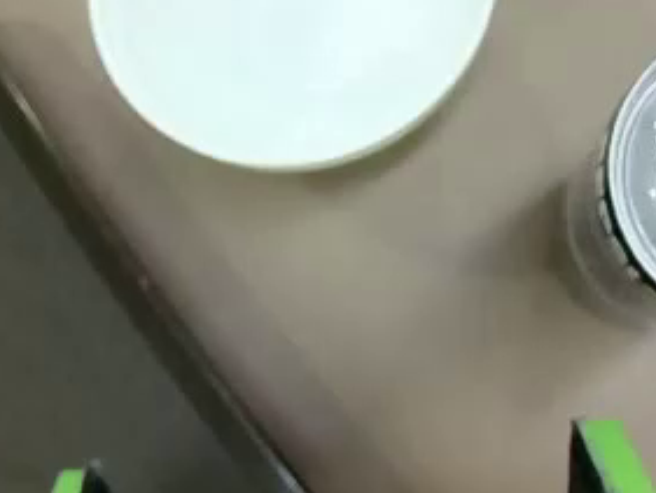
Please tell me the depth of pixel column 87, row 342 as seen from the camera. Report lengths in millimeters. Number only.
240
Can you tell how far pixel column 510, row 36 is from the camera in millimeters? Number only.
256
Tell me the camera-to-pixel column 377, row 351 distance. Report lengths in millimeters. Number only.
249
